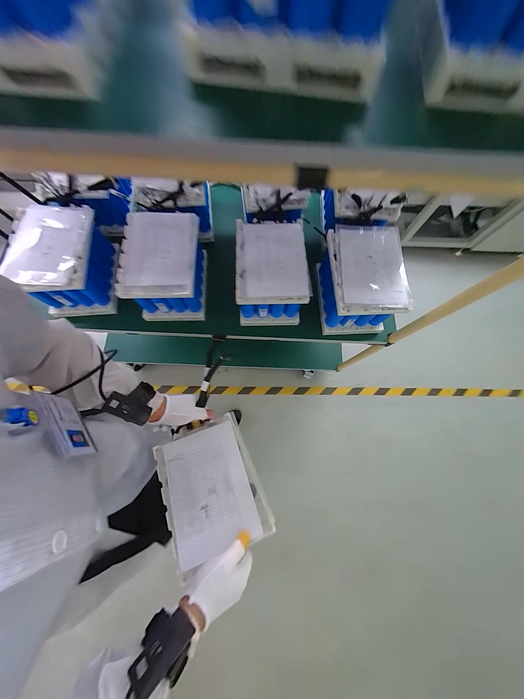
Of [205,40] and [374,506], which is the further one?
[374,506]

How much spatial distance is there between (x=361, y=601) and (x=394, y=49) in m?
1.855

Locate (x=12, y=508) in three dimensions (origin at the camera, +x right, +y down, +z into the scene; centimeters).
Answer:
(-21.9, 13.9, 20.0)

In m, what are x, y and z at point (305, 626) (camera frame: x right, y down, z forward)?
(0.225, 1.417, 1.164)

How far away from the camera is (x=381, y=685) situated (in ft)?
3.172

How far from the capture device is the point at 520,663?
860 mm

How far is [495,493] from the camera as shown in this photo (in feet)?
3.694

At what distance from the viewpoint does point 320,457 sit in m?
1.381

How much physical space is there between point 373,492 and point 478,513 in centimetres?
46.9

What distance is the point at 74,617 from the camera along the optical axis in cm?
38.3

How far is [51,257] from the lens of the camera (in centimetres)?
54.9

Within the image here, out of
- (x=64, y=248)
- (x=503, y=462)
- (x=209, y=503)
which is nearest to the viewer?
(x=209, y=503)

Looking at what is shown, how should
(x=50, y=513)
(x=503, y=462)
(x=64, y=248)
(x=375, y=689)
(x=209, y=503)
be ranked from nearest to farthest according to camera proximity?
(x=50, y=513)
(x=209, y=503)
(x=64, y=248)
(x=375, y=689)
(x=503, y=462)

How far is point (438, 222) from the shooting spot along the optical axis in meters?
1.623

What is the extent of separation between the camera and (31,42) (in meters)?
0.186

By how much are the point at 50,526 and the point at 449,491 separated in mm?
1624

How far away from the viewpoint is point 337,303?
1.815 feet

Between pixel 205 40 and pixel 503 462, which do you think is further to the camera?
pixel 503 462

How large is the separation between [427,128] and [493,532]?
1.629 m

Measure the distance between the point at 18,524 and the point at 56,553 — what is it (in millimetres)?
55

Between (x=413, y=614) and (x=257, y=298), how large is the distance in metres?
1.591

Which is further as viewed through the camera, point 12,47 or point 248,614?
point 248,614

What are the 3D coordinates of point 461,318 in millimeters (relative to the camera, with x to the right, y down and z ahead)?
(1209, -190, 1377)
